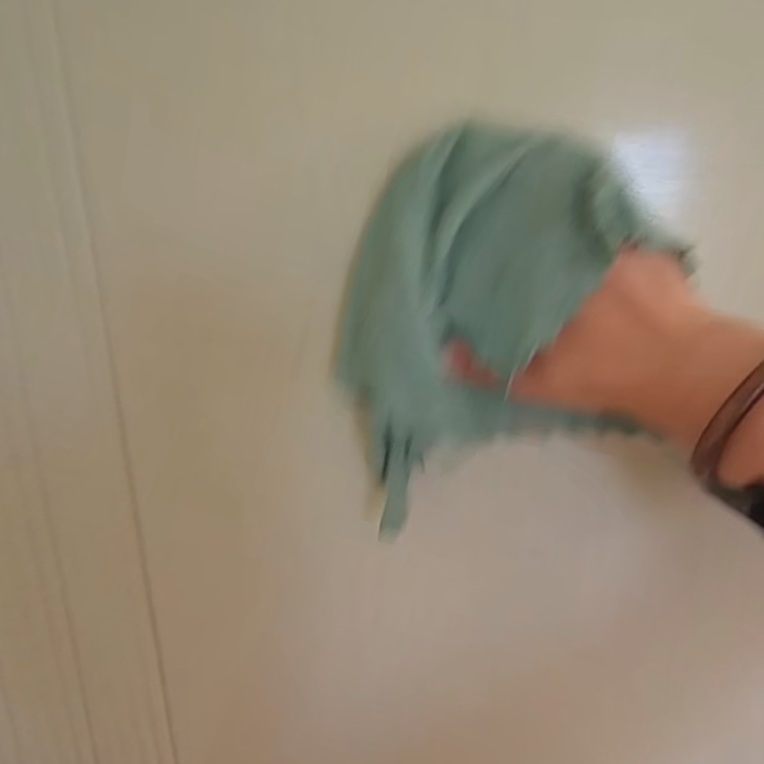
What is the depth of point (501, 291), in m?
0.244
